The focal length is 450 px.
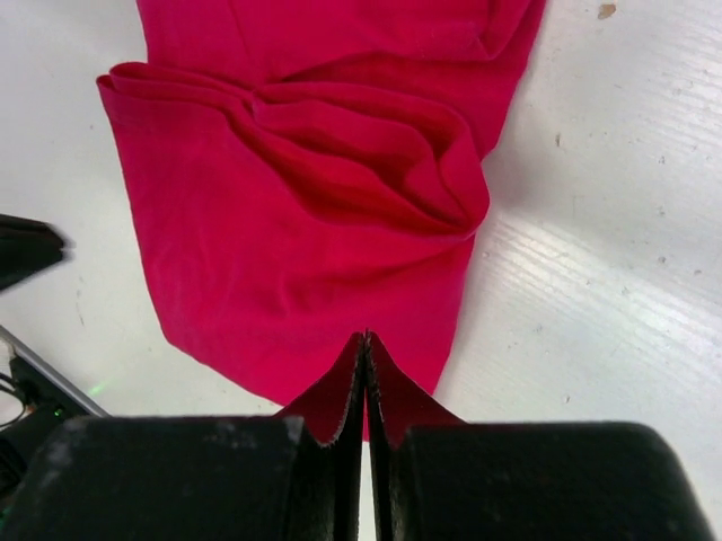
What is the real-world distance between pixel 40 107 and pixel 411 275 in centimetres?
32.2

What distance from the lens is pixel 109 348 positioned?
426 mm

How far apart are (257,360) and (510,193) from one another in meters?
0.17

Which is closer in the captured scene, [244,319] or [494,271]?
[494,271]

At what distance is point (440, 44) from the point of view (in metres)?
0.16

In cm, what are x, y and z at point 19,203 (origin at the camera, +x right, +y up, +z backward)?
(-31.8, 6.8, -39.8)

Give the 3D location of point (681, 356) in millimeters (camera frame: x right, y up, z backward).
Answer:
(139, -35, -195)

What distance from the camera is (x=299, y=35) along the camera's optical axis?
186 mm

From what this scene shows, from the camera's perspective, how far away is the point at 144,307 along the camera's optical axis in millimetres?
370

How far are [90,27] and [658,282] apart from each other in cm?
35.2

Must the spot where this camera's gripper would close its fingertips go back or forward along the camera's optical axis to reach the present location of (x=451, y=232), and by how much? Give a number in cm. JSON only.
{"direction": "forward", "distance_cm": 3.8}

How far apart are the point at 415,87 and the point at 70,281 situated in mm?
385

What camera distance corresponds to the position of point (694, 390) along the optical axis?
0.20m

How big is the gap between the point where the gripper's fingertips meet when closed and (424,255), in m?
0.07

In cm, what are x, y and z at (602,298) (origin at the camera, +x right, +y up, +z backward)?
(10.6, -0.9, -20.1)

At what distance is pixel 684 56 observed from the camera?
0.16 m

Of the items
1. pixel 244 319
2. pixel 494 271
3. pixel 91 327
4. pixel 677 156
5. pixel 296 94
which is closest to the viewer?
pixel 677 156

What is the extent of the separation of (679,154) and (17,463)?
620 millimetres

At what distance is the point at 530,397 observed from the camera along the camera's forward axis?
23.8 cm

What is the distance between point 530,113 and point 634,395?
0.465ft

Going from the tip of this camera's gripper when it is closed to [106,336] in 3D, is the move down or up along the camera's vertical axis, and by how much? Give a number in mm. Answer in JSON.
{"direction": "down", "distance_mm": 38}

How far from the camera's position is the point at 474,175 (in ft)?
0.57

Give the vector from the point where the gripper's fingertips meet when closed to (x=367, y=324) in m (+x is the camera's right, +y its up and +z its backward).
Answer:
(0.000, -0.005, -0.072)

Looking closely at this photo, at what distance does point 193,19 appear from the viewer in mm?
200

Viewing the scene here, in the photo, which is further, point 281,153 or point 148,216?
point 148,216

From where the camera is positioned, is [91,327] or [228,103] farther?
[91,327]

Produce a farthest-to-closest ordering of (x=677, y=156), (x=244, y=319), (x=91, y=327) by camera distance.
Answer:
(x=91, y=327) → (x=244, y=319) → (x=677, y=156)
